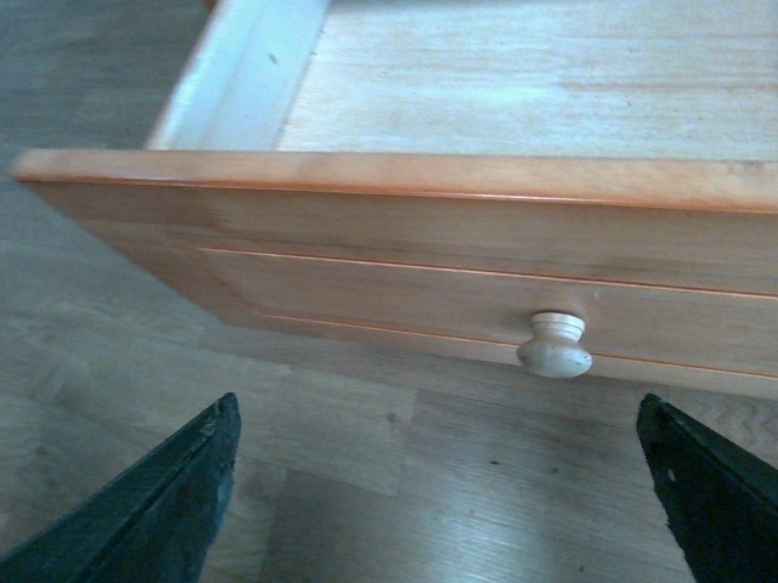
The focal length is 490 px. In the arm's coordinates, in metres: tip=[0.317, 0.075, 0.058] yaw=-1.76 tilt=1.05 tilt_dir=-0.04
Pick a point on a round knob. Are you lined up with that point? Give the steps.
Round knob: at (556, 344)
Where the gripper would land if lowered straight down: (508, 530)
Gap right in the image ≈ 0.034 m
Gap up in the image ≈ 0.037 m
Image right, in the arm's axes = (cos(yaw), sin(yaw)) = (cos(-1.76), sin(-1.76)) = (-0.188, -0.982)
Image up, in the arm's axes = (-sin(yaw), cos(yaw)) = (0.982, -0.188)
Move = gap right × image right + gap up × image up = 0.034 × (-0.188, -0.982) + 0.037 × (0.982, -0.188) = (0.030, -0.040) m
New position = tip + move = (0.317, 0.075) + (0.030, -0.040) = (0.347, 0.035) m
Length of the move = √(0.030² + (-0.040)²) = 0.050 m
Lined up (within 0.02 m)? 0.050 ≥ 0.02, so no
